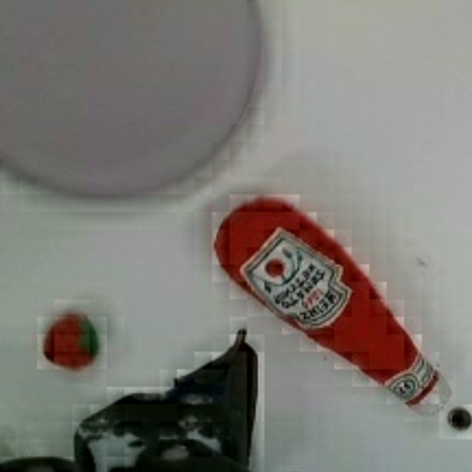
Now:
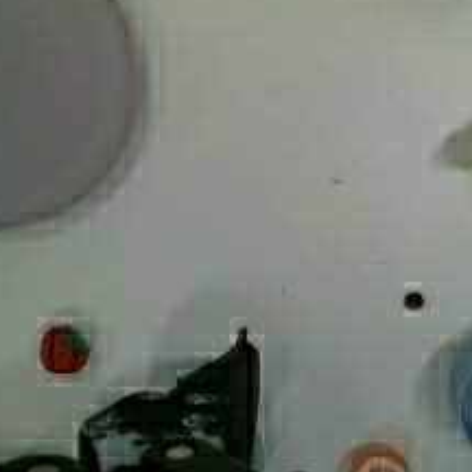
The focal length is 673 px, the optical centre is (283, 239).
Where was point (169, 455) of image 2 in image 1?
on the gripper
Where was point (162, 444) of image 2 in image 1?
on the gripper
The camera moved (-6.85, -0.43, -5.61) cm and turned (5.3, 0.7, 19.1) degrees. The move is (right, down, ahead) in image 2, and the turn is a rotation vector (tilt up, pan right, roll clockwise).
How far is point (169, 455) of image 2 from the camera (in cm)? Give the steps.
Match in image 1: it moves with the camera, so can't triangulate
Depth by eye ≈ 9.9 cm
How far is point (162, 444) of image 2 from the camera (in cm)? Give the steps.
Match in image 1: it moves with the camera, so can't triangulate
Depth by eye ≈ 10.2 cm
